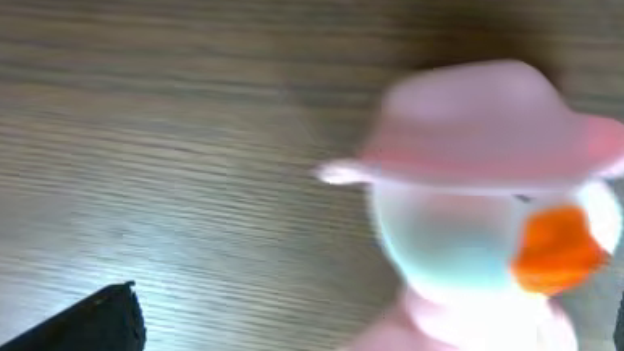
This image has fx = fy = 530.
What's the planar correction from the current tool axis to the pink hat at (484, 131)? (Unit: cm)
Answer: 2.1 cm right, then 2.4 cm up.
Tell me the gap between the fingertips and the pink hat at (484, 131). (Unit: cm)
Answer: 4.1 cm.
